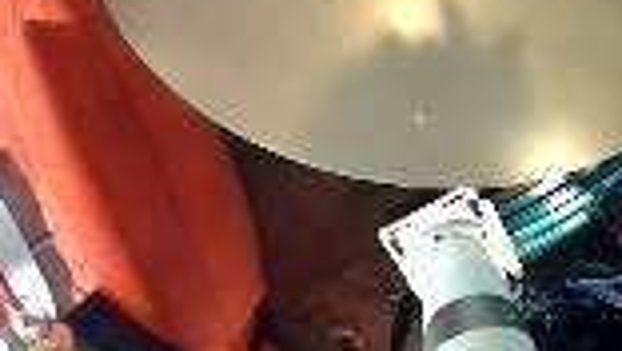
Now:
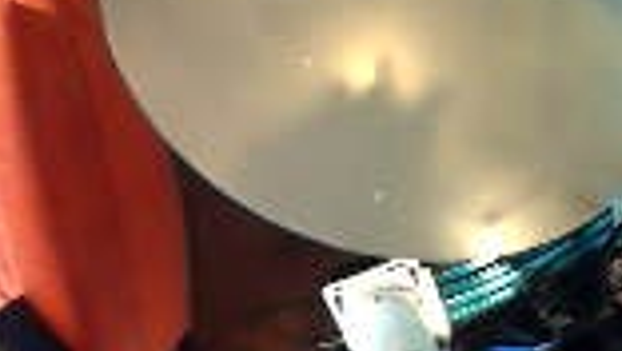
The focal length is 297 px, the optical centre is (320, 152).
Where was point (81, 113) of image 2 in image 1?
[121, 107]
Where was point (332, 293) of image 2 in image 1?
[390, 235]
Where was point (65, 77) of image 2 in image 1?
[98, 77]
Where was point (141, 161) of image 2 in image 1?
[190, 140]
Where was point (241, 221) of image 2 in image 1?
[298, 181]
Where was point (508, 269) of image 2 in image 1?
[577, 191]
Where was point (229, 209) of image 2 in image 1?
[284, 171]
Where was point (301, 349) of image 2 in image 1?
[374, 300]
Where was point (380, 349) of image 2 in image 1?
[445, 291]
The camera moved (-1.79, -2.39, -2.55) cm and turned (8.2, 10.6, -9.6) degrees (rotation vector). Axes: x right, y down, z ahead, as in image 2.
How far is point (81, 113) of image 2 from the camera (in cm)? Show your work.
In image 1: (121, 107)
Lens distortion: too large to triangulate
Depth ≈ 63.1 cm
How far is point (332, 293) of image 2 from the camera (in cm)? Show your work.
In image 1: (390, 235)
Lens distortion: too large to triangulate
Depth ≈ 36.1 cm
